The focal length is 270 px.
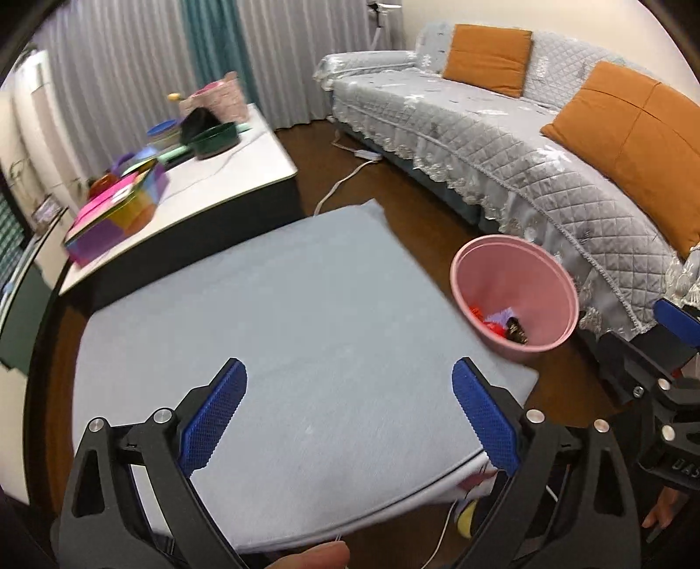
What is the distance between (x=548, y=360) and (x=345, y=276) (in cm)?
58.7

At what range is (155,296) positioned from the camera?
0.408m

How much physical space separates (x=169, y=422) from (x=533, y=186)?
71.2 centimetres

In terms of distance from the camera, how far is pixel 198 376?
0.308 metres

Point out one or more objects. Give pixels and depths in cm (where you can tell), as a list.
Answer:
- white counter (210, 175): 48.8 cm
- pink bin (516, 263): 47.7 cm
- grey-covered table (280, 315): 36.0 cm
- colourful box (118, 215)

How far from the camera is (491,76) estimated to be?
0.866 m

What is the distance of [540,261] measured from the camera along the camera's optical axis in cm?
43.4

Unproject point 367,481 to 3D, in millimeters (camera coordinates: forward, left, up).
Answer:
(217, -17, -196)

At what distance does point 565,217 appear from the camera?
442 millimetres

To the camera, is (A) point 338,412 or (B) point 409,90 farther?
(B) point 409,90

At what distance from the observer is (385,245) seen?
1.401 ft

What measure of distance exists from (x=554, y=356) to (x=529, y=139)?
1.834ft

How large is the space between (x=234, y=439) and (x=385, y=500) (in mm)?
180

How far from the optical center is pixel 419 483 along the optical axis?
0.685ft

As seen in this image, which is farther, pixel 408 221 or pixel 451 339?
pixel 408 221

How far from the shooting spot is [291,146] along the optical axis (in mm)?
1612

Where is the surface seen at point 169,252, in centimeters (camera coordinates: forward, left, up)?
(41.2, 33.3, 6.1)

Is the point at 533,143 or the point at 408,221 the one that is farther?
the point at 408,221
